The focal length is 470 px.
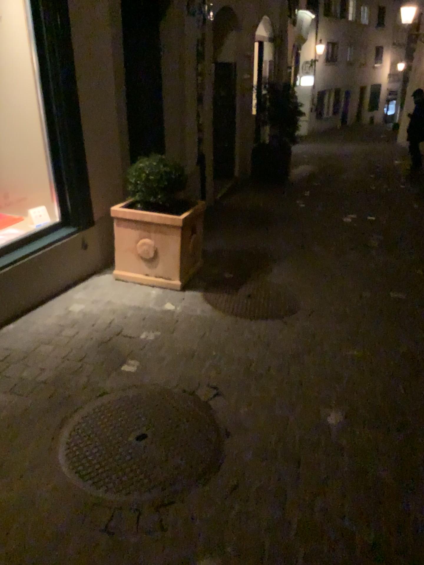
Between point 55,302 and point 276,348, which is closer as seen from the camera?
point 276,348

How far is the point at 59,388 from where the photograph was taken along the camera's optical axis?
2.32 m

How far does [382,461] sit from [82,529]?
3.87ft

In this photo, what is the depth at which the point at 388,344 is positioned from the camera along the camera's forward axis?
2.83 meters

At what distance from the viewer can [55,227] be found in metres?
3.46

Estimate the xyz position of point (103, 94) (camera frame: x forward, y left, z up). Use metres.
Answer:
(3.68, 0.83, 1.41)

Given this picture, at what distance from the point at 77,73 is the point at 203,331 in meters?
2.00

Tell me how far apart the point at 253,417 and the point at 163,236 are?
163cm

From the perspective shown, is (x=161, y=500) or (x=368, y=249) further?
(x=368, y=249)

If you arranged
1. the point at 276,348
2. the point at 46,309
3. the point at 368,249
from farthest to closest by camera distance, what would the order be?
1. the point at 368,249
2. the point at 46,309
3. the point at 276,348

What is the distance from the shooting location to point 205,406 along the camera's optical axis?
2240mm

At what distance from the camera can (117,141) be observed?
13.1 ft

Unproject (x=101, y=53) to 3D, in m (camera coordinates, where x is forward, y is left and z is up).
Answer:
(3.55, 0.82, 1.67)

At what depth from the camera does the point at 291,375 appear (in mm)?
2494

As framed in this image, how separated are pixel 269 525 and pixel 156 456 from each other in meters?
0.53

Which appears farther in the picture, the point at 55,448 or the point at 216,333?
the point at 216,333

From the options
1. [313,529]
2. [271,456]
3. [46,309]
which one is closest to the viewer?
[313,529]

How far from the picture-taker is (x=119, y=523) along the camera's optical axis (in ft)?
5.34

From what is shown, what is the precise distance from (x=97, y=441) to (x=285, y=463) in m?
0.78

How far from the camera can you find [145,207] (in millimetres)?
3379

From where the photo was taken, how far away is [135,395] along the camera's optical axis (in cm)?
231

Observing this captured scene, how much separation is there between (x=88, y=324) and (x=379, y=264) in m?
2.61

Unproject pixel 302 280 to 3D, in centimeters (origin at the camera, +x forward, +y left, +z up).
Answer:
(377, -73, -3)
